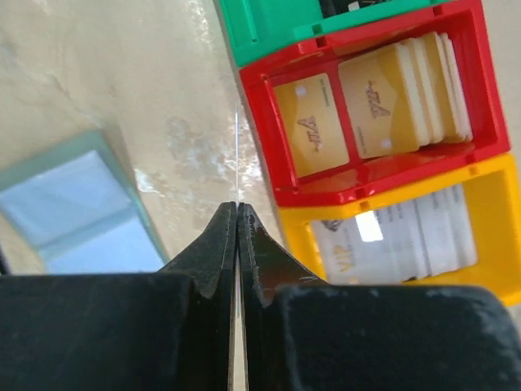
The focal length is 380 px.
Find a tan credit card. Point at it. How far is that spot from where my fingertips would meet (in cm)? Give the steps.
Where the fingertips would meet: pixel (237, 212), depth ≈ 14.9 cm
Tan credit card: pixel (308, 113), depth ≈ 34.2 cm
Forward = object depth - fingertip depth = 34.2 - 14.9 = 19.3 cm
Right of the fingertips ≈ 6.3 cm
Down from the fingertips ≈ -6.6 cm
Total distance = sqrt(forward^2 + right^2 + down^2) = sqrt(19.3^2 + 6.3^2 + (-6.6)^2) = 21.3 cm
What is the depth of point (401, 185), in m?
0.278
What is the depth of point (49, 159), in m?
0.299
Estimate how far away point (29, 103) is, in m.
0.325
